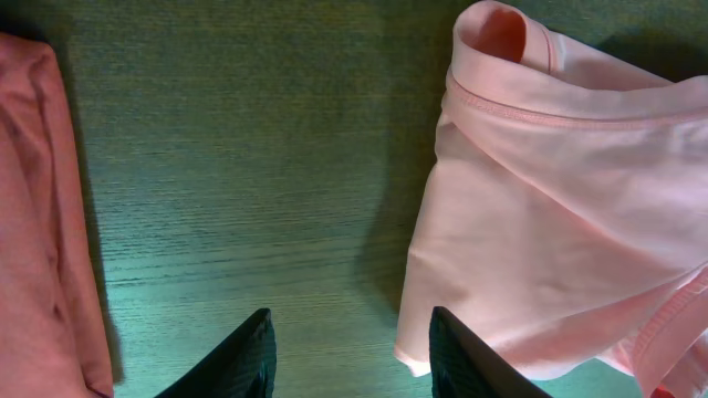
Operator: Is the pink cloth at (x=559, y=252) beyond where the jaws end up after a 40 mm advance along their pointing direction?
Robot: Yes.
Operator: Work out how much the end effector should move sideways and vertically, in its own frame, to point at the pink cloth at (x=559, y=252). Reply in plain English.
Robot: Go 100 mm to the right and 28 mm down.
